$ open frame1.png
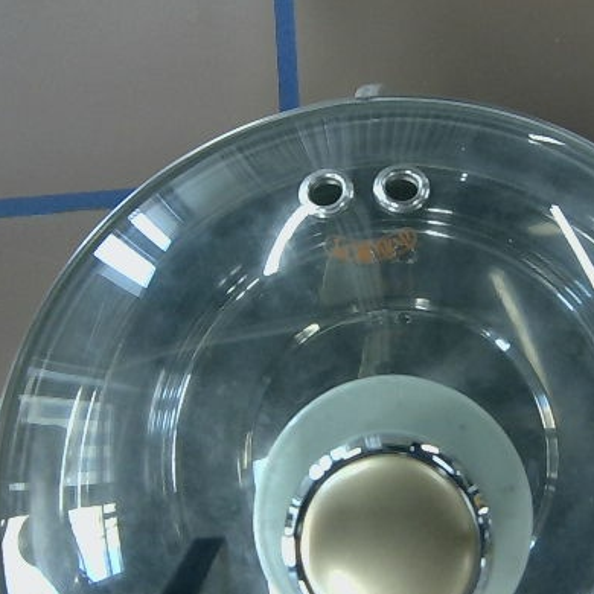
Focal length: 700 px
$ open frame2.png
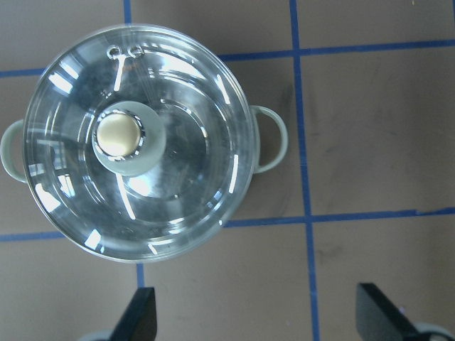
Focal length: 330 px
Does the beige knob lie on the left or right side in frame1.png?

right

